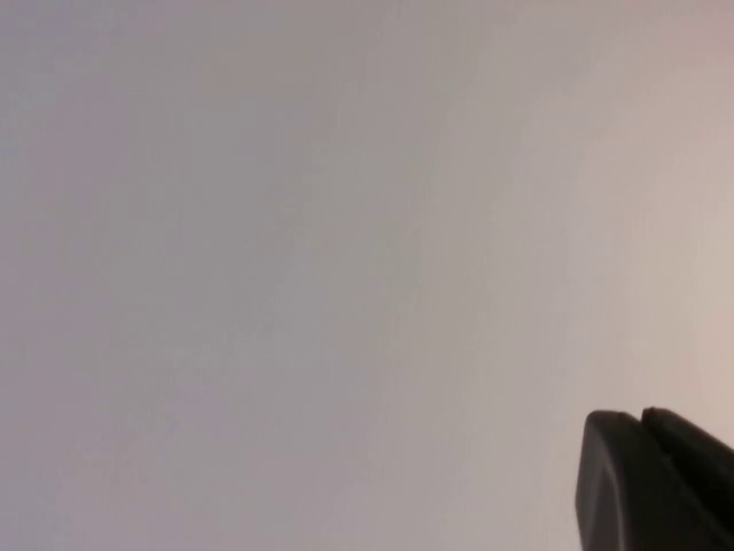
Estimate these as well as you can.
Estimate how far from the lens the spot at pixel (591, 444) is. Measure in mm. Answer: It's 113 mm away.
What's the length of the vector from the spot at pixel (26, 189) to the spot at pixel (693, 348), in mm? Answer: Roughly 530 mm.
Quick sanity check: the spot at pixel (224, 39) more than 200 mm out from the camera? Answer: Yes.
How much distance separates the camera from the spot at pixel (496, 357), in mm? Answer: I'd estimate 557 mm.
